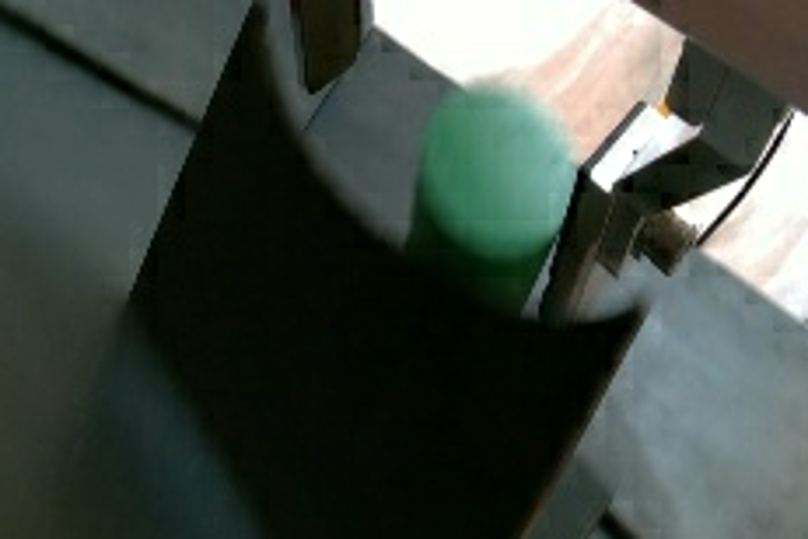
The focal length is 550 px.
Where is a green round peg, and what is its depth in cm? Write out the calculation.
Position in the image: (498, 173)
Edges: (420, 158), (561, 221)
Apparent size = sqrt((561 - 420)^2 + (221 - 158)^2) = 154 px
True size: about 3.0 cm
Depth = focal length * true size / apparent size = 550 * 3.0 / 154 = 10.7 cm
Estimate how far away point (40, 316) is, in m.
0.13
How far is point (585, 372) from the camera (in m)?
0.09
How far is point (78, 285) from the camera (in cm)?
14.8
